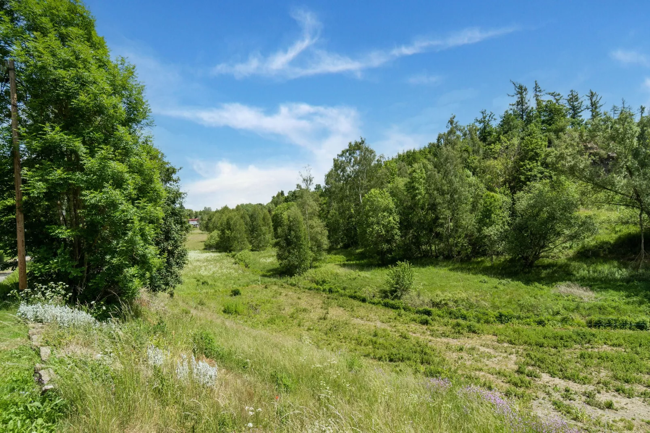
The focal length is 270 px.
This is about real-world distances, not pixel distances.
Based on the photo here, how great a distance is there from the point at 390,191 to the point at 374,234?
872 cm

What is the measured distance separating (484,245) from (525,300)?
13001 millimetres

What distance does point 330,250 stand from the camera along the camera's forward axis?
4562 cm

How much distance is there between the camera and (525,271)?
74.5 feet

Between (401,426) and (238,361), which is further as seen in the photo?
(238,361)

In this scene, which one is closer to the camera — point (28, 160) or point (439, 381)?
point (439, 381)

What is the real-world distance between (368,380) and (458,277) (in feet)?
69.1

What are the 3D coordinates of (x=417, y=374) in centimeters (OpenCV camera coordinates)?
(303, 515, 884)

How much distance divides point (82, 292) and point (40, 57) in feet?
26.0

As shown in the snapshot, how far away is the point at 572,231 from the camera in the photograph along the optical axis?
20750 millimetres

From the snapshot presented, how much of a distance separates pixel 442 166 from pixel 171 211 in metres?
30.6

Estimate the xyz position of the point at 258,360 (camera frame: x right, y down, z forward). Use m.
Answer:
(-1.62, 3.53, 6.66)

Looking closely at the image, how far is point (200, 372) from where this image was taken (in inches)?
178

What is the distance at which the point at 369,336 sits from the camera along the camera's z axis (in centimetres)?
1368

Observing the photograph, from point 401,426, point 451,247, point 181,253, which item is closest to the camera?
point 401,426

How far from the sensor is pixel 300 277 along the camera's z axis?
95.6 feet

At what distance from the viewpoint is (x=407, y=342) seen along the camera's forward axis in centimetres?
1269

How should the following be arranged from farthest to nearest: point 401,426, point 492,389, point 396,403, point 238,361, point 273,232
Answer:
point 273,232 > point 492,389 > point 238,361 > point 396,403 > point 401,426

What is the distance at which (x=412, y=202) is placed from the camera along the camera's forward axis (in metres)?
34.5

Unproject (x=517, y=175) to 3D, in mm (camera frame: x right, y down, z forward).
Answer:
(27168, -5799, 38312)

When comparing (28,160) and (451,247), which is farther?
(451,247)

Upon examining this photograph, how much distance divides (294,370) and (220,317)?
1171cm

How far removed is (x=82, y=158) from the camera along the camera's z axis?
9.12 m
